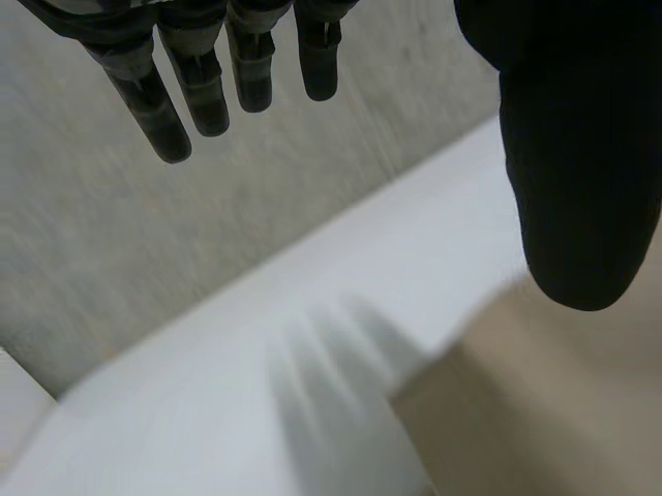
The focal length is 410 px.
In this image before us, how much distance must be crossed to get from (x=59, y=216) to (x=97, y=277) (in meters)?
0.090

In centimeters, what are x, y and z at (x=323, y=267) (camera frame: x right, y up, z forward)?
(-1.0, -1.8, 48.0)

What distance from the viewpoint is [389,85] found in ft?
1.899

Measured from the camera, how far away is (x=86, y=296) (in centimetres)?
53.6

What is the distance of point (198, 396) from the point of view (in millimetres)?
378

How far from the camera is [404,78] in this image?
582 mm

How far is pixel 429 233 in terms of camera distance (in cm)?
42.5

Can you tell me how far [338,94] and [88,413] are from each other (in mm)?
505

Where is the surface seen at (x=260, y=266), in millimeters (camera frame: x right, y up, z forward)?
(-102, -21, 581)

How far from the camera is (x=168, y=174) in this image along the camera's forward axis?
20.83 inches

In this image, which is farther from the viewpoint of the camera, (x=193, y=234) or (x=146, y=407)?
(x=193, y=234)

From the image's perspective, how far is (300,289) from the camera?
0.460 meters

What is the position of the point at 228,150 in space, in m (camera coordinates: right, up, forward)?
(-0.139, 0.135, 0.542)

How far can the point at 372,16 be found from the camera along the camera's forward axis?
0.552m

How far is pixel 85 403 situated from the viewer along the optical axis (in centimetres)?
48.3

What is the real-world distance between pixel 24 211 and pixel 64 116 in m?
0.128

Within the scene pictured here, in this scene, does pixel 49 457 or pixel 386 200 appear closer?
pixel 49 457

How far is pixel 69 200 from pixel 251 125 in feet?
0.816

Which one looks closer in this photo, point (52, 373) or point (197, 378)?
point (197, 378)

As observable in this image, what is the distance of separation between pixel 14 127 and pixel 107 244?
0.550 ft

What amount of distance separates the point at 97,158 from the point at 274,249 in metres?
0.253
